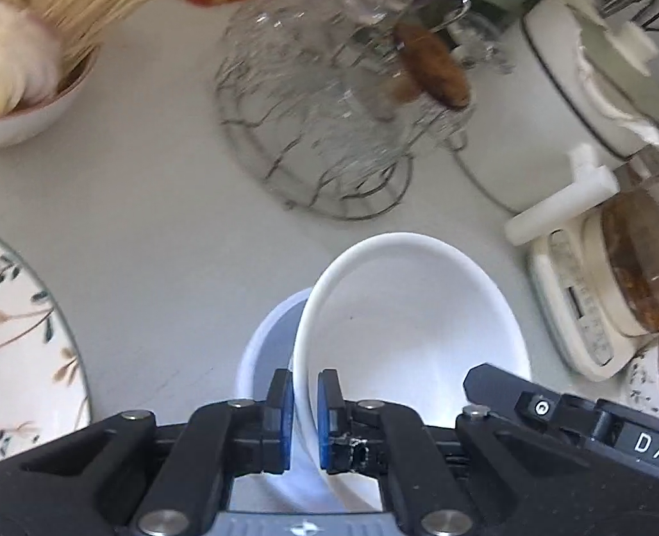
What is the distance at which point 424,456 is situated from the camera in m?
0.081

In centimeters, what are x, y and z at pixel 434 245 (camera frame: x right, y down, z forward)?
(4.2, -0.9, 18.9)

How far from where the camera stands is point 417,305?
20.5 cm

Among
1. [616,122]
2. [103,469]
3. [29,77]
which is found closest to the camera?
[103,469]

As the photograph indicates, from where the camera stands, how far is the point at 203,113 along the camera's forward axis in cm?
31.1

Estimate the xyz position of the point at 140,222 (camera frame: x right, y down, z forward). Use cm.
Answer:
(-10.8, -2.6, 26.0)

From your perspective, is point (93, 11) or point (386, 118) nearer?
point (93, 11)

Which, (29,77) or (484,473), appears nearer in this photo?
(484,473)

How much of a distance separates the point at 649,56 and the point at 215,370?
1.424ft

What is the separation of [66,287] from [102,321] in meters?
0.027

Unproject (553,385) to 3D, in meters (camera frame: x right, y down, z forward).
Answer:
(0.207, 0.107, 0.401)

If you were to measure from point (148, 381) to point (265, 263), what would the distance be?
0.337 feet

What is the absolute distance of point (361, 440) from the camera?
10.4cm

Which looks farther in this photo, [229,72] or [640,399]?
[640,399]

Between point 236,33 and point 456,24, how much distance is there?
0.150 m

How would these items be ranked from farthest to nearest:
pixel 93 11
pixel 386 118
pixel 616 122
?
pixel 616 122 → pixel 386 118 → pixel 93 11

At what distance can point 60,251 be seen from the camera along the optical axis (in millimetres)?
228

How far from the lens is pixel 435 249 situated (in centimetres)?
19.0

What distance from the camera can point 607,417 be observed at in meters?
0.149

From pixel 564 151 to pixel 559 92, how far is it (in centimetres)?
5.3

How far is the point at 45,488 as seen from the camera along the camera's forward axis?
59 millimetres

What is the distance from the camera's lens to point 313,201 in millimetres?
325

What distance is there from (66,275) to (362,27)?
0.202m
